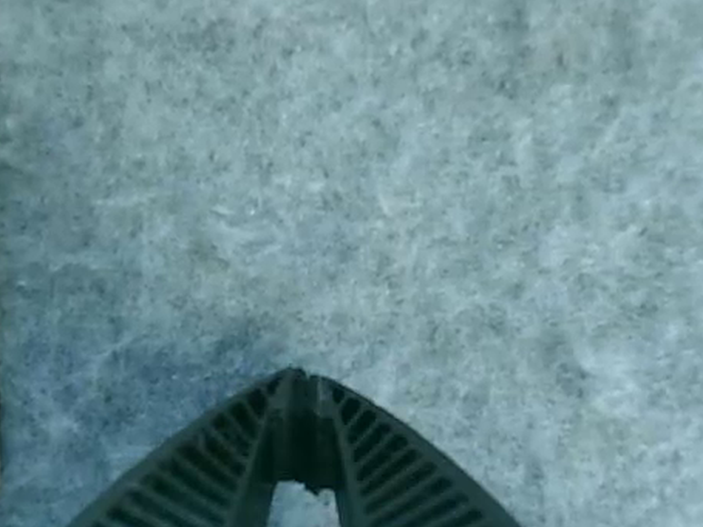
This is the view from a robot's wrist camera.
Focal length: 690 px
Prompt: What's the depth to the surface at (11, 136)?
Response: 156 mm

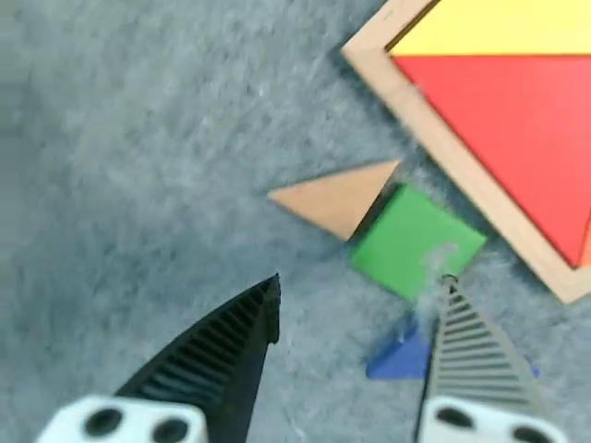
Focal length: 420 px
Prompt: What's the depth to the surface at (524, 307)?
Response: 161 mm

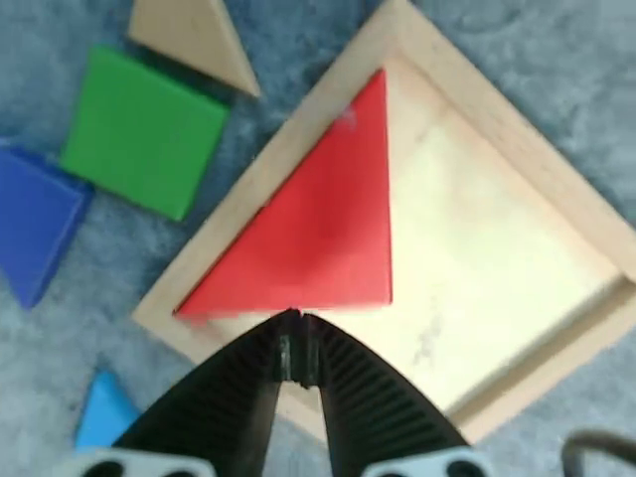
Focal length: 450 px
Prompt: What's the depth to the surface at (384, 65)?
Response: 111 mm

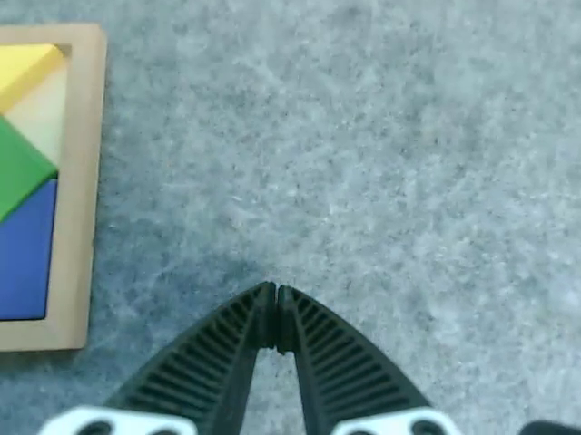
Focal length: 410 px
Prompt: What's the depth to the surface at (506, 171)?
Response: 153 mm

